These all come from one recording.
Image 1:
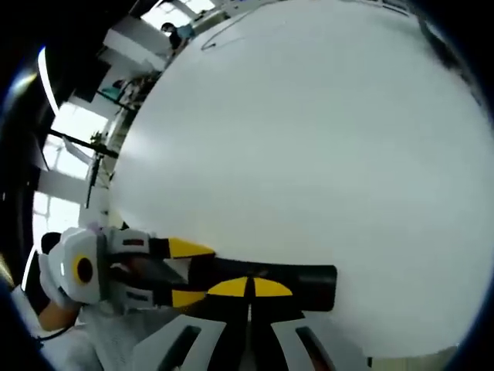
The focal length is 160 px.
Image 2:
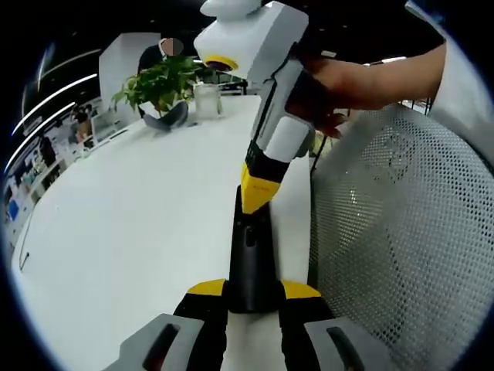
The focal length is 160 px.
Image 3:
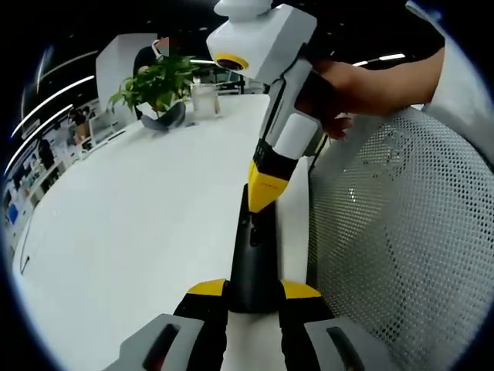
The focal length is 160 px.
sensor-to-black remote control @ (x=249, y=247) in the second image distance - 14 centimetres
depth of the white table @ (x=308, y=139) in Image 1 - 15 centimetres
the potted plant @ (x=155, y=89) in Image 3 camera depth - 40 centimetres
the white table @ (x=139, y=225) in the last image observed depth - 17 centimetres
